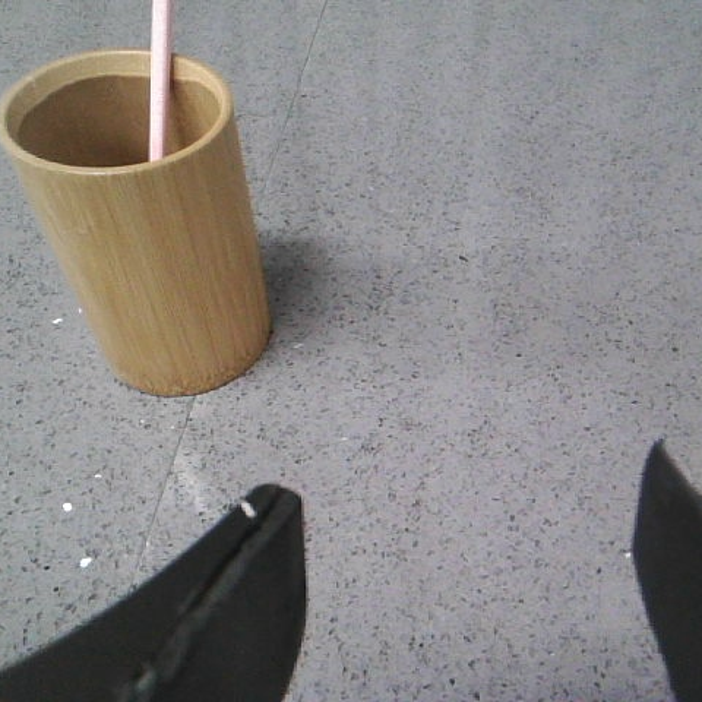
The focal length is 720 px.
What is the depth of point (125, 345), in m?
0.314
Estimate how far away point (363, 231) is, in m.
0.424
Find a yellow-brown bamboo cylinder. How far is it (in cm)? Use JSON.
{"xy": [139, 220], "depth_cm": 25.8}
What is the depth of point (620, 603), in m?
0.292
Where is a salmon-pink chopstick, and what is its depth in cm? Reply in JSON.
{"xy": [161, 76], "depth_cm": 28.6}
